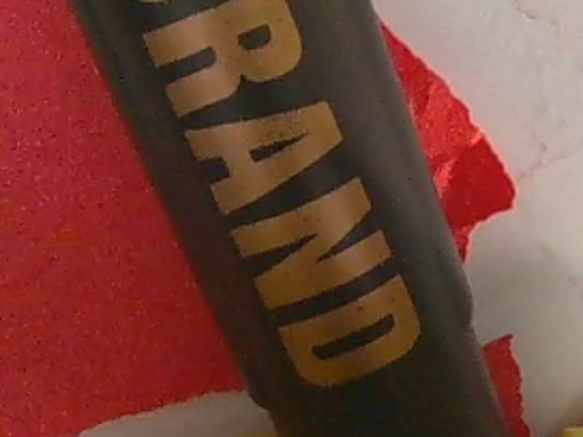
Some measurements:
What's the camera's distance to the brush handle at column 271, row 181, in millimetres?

67 mm

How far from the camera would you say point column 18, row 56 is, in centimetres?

8.6 cm

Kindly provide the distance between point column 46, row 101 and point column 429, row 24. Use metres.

0.039 m

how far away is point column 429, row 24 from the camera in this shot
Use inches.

3.4 in

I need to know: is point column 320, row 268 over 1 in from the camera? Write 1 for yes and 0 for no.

1

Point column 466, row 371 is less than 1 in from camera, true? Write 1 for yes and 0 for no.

0

